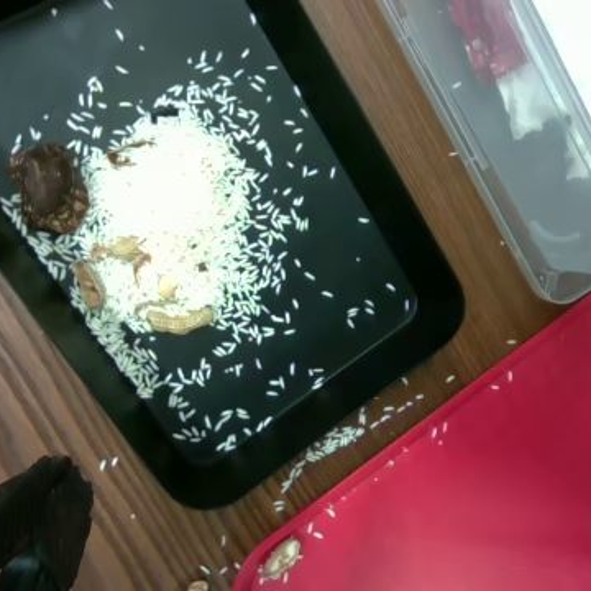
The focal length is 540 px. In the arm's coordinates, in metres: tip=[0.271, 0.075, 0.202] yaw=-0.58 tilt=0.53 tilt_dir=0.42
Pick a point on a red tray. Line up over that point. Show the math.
Red tray: pixel (462, 514)
Going straight down, the gripper lands at: (226, 350)
Gap right in the image ~ 0.152 m
Gap up in the image ~ -0.111 m
Image right, in the arm's axes = (cos(yaw), sin(yaw)) = (cos(-0.58), sin(-0.58)) = (0.836, -0.548)
Image up, in the arm's axes = (-sin(yaw), cos(yaw)) = (0.548, 0.836)
Move = gap right * image right + gap up * image up = 0.152 * (0.836, -0.548) + (-0.111) * (0.548, 0.836) = (0.066, -0.176) m
New position = tip + move = (0.271, 0.075) + (0.066, -0.176) = (0.337, -0.101) m
Distance to move = sqrt(0.066**2 + (-0.176)**2) = 0.188 m
Lined up before the move (within 0.02 m)? 0.188 >= 0.02, so no
